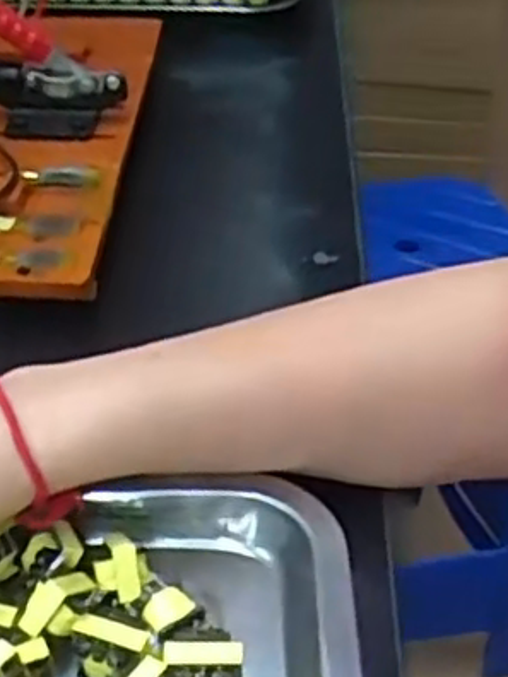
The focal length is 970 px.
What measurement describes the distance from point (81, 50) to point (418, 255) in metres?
0.413

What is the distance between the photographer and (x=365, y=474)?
378 mm

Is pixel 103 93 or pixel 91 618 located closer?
pixel 91 618

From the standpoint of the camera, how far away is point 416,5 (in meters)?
1.081

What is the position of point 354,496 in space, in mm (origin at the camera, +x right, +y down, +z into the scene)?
(38, 62, 383)

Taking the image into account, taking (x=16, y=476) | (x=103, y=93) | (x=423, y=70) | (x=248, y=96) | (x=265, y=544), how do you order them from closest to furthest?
(x=16, y=476) → (x=265, y=544) → (x=103, y=93) → (x=248, y=96) → (x=423, y=70)

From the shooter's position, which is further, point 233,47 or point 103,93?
point 233,47

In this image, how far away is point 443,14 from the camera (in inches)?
43.02

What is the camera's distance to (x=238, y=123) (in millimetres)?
660

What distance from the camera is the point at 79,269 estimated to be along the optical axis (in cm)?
46.3

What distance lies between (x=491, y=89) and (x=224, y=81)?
515mm

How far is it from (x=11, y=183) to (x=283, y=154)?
0.635 ft

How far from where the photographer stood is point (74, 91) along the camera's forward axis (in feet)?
1.877

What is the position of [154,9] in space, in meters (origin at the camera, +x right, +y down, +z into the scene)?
(-0.077, -0.252, 0.755)

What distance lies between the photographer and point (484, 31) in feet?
3.623

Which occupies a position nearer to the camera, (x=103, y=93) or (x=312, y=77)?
(x=103, y=93)

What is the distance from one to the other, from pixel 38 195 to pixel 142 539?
0.761 ft

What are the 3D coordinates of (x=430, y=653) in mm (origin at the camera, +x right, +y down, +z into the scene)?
(213, 387, 1210)

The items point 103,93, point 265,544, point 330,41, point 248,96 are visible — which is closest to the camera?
point 265,544

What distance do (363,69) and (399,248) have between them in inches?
10.41

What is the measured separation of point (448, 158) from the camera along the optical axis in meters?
1.193

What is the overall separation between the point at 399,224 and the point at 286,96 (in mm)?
330

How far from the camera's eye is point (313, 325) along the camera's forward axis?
0.361m
